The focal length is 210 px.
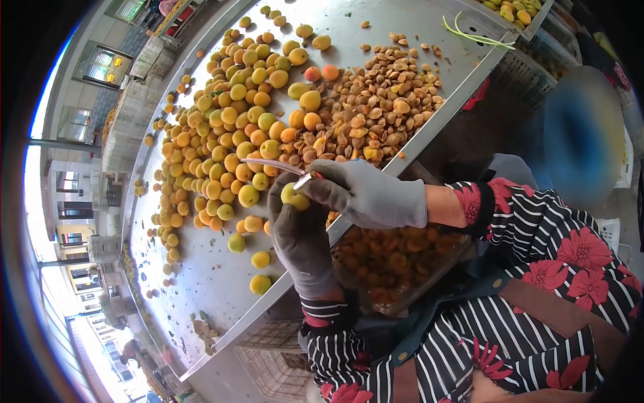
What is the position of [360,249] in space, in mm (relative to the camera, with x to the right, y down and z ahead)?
(54, 120, 565)

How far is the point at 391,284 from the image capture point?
0.55m

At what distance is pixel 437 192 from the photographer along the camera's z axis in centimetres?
21.8

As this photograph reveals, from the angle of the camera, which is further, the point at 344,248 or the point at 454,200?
the point at 344,248

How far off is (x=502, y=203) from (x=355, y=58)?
43.4 cm

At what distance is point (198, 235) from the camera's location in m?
0.54

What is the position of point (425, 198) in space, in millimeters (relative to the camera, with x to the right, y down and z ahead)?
(91, -8, 210)

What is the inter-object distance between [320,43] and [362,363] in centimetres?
67.5

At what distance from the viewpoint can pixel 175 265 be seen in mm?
608

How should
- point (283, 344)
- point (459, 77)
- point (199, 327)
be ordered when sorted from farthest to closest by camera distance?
point (283, 344) > point (199, 327) > point (459, 77)

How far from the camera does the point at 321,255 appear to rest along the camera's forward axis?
0.27m

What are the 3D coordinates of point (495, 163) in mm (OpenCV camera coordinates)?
(280, -76, 289)

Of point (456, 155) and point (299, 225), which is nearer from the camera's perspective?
point (299, 225)

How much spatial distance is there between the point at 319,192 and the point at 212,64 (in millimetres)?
759

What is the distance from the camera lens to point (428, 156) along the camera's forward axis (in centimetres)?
72.9

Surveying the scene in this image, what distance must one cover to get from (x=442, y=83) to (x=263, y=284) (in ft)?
1.88

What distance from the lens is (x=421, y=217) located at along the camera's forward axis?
0.705 ft

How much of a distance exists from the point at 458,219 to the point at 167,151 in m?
0.79

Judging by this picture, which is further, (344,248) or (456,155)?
(456,155)

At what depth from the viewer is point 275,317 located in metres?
0.93

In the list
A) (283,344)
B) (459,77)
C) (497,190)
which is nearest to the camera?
(497,190)

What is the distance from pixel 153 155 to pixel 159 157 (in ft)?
0.39

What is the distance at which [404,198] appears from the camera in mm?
209
